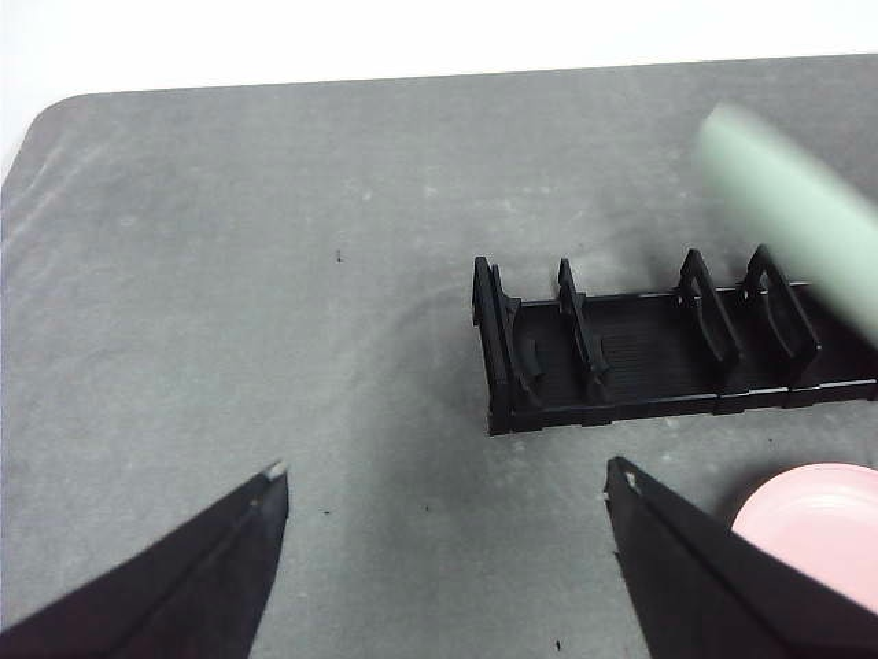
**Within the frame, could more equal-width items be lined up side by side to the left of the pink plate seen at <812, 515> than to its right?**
yes

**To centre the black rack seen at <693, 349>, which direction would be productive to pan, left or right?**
right

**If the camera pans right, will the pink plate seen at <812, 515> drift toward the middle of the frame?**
yes

